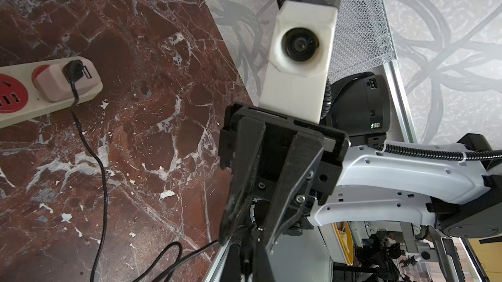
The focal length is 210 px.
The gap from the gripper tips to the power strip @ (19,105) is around 25.9 cm.
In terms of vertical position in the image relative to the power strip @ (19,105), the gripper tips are further down.
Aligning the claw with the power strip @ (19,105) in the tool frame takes 22.0 cm to the left and 2.0 cm up.
